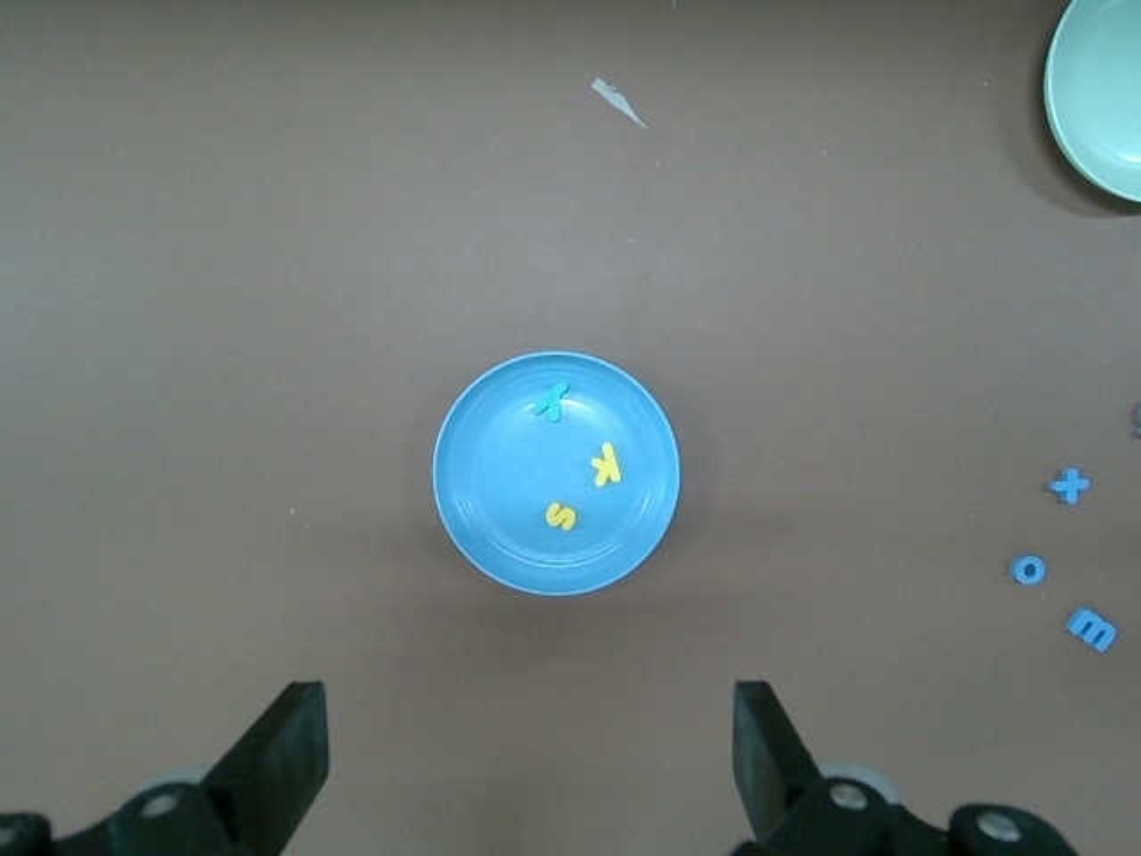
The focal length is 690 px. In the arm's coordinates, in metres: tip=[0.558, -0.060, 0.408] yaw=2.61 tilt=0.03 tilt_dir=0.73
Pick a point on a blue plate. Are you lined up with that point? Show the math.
Blue plate: at (557, 468)
Going straight down, the gripper lands at: (569, 451)
Offset right in the image ≈ -0.011 m
Offset up in the image ≈ -0.013 m
Image right, in the arm's axes = (cos(yaw), sin(yaw)) = (cos(2.61), sin(2.61)) = (-0.862, 0.507)
Image up, in the arm's axes = (-sin(yaw), cos(yaw)) = (-0.507, -0.862)
Move = offset right · image right + offset up · image up = -0.011 · (-0.862, 0.507) + (-0.013) · (-0.507, -0.862) = (0.016, 0.006) m
New position = tip + move = (0.558, -0.060) + (0.016, 0.006) = (0.574, -0.054) m
Distance to move = √(0.016² + 0.006²) = 0.017 m
Lined up (within 0.02 m)? 0.017 < 0.02, so yes
